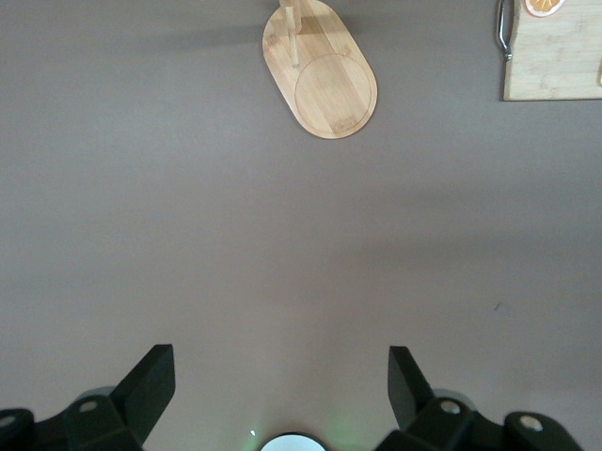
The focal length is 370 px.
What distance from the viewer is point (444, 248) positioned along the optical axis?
63.1 centimetres

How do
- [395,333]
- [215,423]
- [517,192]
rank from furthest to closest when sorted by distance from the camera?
[215,423]
[395,333]
[517,192]

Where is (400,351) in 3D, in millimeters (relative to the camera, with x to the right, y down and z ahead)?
(39, 49, 147)

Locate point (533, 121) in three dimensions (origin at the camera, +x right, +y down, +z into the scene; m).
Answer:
(0.372, -0.175, 0.585)

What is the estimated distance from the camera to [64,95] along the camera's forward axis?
593 mm

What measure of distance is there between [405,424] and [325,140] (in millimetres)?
517

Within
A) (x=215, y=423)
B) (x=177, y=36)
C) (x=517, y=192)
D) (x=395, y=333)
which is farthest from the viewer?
(x=215, y=423)

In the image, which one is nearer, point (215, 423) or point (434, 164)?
point (434, 164)

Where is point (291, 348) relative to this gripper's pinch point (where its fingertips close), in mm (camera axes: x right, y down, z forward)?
(-14, 158, 511)

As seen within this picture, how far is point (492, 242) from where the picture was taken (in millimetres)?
627

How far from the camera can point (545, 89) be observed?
1.836 feet

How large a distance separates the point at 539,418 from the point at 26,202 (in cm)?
77.1

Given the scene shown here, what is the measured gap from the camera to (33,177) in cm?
62.2

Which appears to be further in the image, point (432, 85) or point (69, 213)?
point (69, 213)

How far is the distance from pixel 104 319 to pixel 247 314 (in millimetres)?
269

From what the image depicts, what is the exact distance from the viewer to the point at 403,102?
58.4 centimetres

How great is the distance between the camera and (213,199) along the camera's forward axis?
0.622 m

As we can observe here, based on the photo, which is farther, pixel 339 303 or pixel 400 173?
pixel 339 303

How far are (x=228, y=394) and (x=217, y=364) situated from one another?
66 mm

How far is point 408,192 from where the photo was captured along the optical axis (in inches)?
24.11

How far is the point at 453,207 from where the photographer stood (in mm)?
616

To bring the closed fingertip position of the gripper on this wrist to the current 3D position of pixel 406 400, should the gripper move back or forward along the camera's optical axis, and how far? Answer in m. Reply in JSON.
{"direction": "back", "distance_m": 0.041}

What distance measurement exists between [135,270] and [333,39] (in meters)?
0.512

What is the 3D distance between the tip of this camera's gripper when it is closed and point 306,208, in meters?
0.468

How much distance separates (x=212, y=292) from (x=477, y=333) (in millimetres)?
488

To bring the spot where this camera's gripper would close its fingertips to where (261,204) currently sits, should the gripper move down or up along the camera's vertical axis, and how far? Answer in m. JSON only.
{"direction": "up", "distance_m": 0.105}

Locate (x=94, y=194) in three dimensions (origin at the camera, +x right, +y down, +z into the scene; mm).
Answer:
(-362, -60, 626)
